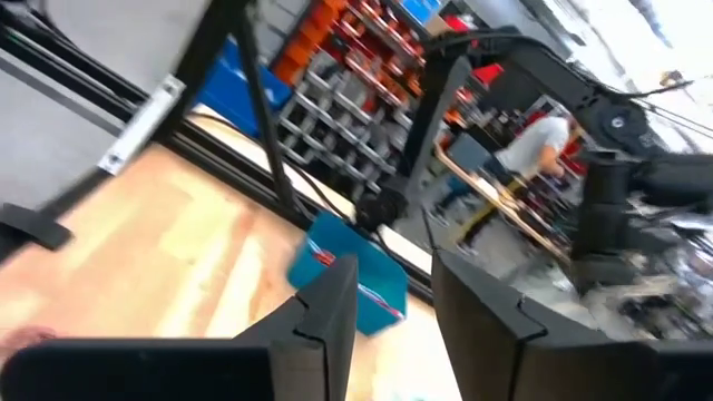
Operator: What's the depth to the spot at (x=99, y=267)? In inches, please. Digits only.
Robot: 14.2
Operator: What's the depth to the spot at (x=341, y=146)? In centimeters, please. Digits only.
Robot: 229.0
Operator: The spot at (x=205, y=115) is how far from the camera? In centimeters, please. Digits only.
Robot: 66.9
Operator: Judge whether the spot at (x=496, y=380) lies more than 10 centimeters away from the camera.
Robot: no
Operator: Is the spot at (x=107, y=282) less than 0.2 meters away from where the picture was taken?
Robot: no
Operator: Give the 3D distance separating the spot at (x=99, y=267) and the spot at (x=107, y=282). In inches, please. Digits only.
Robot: 0.7
